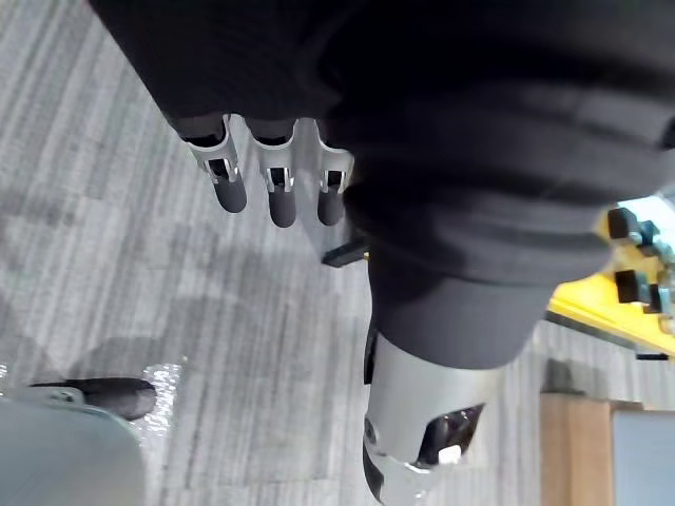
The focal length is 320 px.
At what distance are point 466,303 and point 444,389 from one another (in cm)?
2.9

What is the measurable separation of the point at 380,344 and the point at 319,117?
2.52 inches

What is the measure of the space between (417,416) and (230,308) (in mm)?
583

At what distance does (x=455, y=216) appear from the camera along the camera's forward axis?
6.3 cm

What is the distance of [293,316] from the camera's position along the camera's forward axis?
2.253 ft

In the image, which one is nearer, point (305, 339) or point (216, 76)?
point (216, 76)

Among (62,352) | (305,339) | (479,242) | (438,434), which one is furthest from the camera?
(305,339)

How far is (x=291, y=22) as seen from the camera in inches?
2.28

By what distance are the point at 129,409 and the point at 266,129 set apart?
544 millimetres

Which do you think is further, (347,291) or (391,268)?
(347,291)

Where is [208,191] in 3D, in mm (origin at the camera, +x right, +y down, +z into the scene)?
(-273, -146, 647)

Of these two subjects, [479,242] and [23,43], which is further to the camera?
[23,43]

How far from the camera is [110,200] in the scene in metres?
0.56

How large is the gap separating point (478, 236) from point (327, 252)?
27.61 inches

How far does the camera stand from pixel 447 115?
0.06 metres

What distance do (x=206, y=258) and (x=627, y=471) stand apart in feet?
4.34

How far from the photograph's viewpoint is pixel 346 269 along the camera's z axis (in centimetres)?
78.1

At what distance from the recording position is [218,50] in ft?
0.22

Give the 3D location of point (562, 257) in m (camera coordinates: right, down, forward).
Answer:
(0.045, -0.001, 0.066)

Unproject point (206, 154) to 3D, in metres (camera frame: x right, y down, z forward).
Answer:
(-0.054, -0.043, 0.126)

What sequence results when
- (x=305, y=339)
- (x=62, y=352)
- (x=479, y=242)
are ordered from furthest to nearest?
(x=305, y=339) → (x=62, y=352) → (x=479, y=242)

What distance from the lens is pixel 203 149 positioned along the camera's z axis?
0.12 metres

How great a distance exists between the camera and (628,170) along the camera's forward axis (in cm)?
6.4
